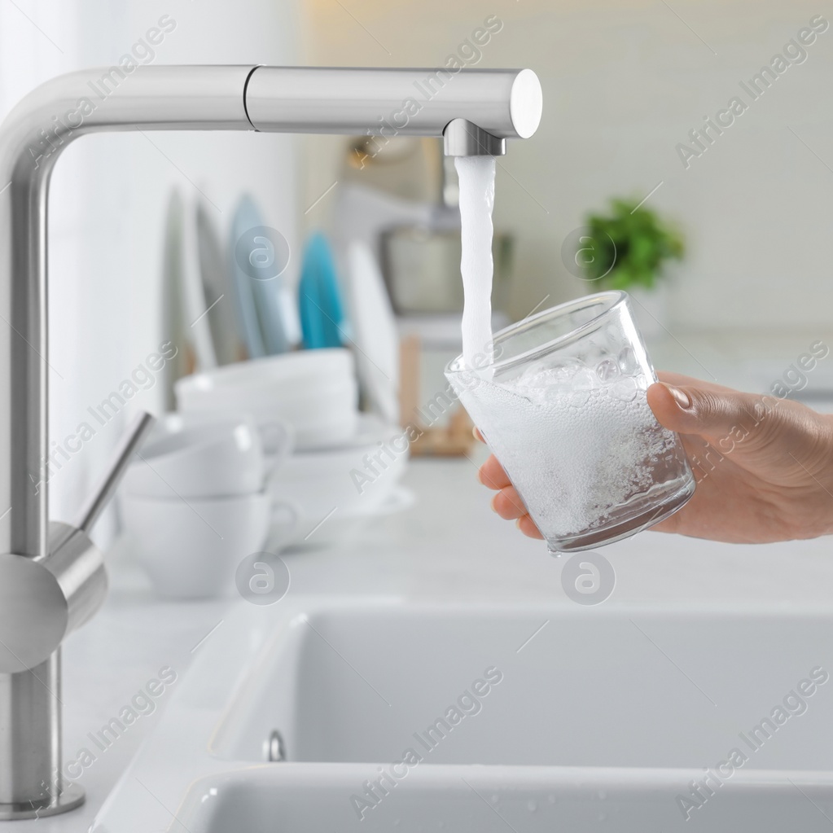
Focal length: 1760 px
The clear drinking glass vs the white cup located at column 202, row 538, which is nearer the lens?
the clear drinking glass

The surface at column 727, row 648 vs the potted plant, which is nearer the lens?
the surface at column 727, row 648

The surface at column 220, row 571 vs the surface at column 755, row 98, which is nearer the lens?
the surface at column 220, row 571

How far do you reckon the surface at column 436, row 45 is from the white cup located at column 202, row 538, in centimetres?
141.4 centimetres

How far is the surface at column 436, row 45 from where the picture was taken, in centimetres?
231.0 centimetres

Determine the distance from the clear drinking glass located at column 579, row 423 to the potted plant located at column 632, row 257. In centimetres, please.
160.3 centimetres

